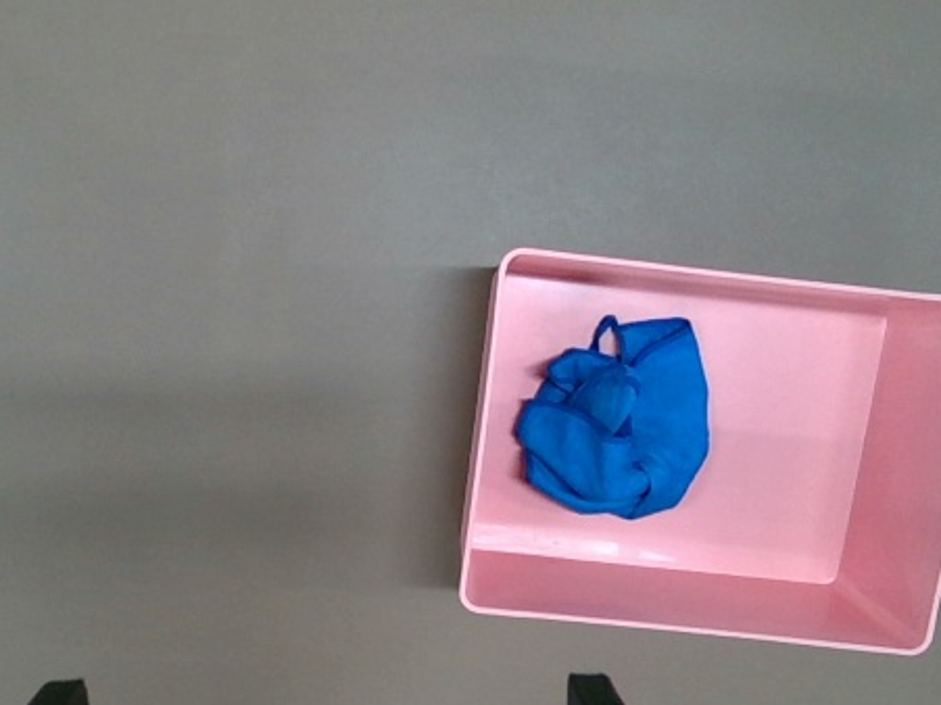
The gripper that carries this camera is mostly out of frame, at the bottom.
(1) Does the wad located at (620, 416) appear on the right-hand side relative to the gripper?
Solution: yes
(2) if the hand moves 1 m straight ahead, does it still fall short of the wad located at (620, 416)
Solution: no
